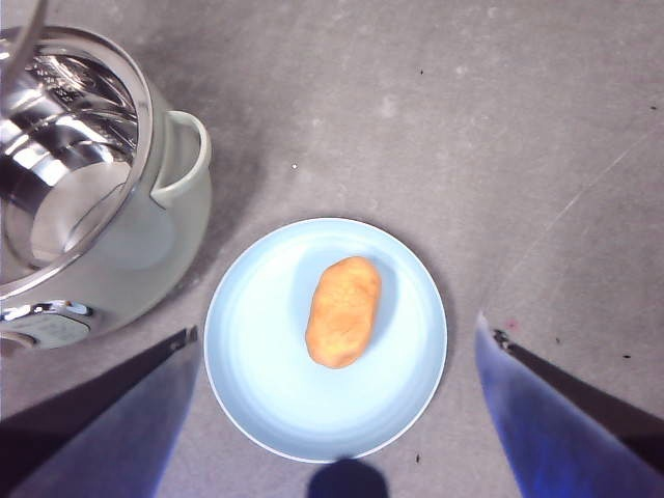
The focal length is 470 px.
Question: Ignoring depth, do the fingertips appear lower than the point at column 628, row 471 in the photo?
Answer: No.

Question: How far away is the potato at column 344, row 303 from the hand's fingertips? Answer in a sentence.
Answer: Right now, the potato at column 344, row 303 is 222 millimeters from the gripper tips.

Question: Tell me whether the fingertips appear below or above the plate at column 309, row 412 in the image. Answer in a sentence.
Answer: In the image, the fingertips are above the plate at column 309, row 412.

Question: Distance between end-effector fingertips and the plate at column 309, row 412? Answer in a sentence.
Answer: Right now, the plate at column 309, row 412 is 273 millimeters from the gripper tips.

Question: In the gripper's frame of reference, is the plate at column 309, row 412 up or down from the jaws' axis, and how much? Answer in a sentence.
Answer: The up/down offset of the plate at column 309, row 412 from the tool axis, in gripper coordinates, is 192 millimeters down.

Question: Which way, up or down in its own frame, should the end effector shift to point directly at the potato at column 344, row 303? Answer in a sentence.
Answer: To aim directly at the potato at column 344, row 303, the end effector must shift, in its own frame, down.

